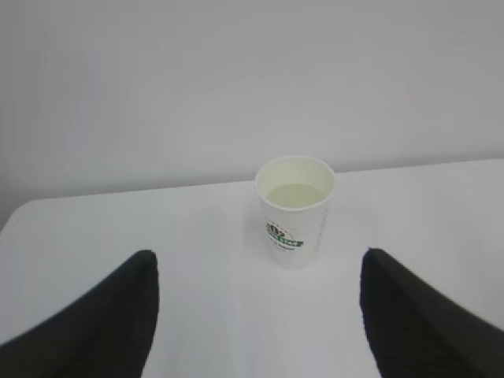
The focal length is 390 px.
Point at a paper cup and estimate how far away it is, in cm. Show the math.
Position in the image: (294, 185)
Endpoints: (295, 156), (295, 268)
Size in pixels = 268 − 156 = 112 px
Physical size ≈ 12.8 cm
Distance from the camera = focal length × physical size / size in pixels = 390 × 12.8 / 112 = 44.6 cm
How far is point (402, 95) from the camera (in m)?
0.516
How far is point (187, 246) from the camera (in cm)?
49.4
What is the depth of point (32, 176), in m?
0.583
